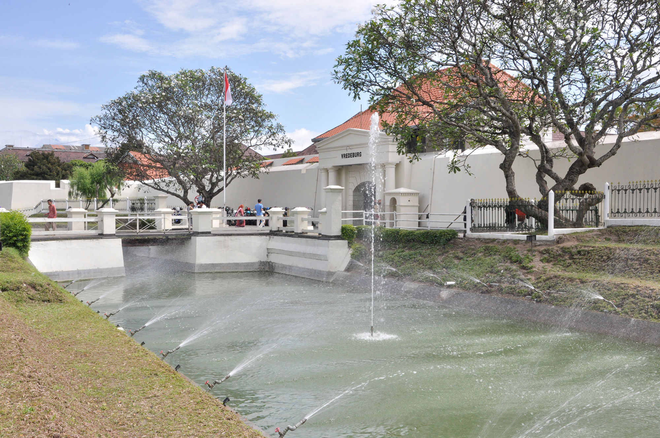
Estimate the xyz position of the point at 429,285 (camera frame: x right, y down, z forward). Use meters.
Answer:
(2.87, 1.92, 15.16)

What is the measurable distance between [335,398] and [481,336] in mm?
4540

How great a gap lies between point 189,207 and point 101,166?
19899 mm

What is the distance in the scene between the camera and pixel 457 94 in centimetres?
1752

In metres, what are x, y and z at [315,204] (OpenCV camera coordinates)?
(-0.86, -0.84, 31.41)

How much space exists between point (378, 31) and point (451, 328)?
31.5 feet

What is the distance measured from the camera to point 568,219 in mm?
15773

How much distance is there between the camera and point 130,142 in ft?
97.5

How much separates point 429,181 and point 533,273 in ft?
40.7

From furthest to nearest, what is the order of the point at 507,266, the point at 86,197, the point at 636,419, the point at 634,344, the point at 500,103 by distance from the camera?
1. the point at 86,197
2. the point at 500,103
3. the point at 507,266
4. the point at 634,344
5. the point at 636,419

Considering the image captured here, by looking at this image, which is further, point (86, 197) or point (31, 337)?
point (86, 197)

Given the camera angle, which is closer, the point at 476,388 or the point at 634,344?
the point at 476,388

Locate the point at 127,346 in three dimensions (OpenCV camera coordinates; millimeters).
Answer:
(-2942, 1851, 7602)

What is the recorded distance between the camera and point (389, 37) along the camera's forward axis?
54.1 ft

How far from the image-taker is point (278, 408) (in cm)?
671

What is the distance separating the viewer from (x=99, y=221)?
20.4 meters

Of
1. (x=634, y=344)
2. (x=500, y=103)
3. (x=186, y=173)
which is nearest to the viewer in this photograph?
(x=634, y=344)

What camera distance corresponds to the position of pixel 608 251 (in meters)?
12.9

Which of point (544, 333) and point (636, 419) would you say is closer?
point (636, 419)

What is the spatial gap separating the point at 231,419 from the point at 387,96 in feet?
45.6

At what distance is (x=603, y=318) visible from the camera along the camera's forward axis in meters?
10.5

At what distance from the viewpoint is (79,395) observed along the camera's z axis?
523cm

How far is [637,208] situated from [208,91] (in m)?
22.4
